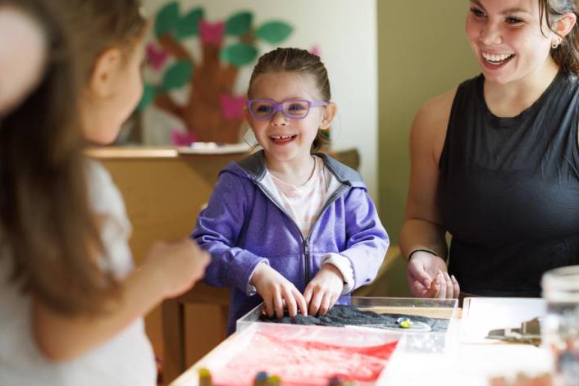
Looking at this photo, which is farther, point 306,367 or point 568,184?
point 568,184

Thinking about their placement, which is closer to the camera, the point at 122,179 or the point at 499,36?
the point at 499,36

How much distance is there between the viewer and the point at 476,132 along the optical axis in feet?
6.54

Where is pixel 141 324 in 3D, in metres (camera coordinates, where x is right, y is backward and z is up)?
(-0.21, -1.14, -0.18)

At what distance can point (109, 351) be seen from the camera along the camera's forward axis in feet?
3.41

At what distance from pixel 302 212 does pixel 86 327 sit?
3.22 feet

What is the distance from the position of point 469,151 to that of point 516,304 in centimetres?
53

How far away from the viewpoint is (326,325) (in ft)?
4.88

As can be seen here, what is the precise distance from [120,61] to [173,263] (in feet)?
0.98

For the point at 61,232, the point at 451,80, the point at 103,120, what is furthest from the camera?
the point at 451,80

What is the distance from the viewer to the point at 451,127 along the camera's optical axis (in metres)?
2.05

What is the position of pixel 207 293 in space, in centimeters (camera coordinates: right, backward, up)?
(-29, -291, -36)

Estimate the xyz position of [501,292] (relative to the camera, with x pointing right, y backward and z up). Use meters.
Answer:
(0.51, -1.94, -0.24)

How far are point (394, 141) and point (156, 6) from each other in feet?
4.72

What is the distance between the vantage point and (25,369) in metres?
0.99

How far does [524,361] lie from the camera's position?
1286 millimetres

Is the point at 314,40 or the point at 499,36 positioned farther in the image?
the point at 314,40

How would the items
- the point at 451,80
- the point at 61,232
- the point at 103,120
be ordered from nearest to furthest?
the point at 61,232 < the point at 103,120 < the point at 451,80

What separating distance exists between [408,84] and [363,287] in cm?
92

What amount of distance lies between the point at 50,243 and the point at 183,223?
8.92ft

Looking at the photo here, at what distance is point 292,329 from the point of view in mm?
1412

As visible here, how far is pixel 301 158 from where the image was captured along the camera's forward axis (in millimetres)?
1920

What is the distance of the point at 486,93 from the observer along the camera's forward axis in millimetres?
2038
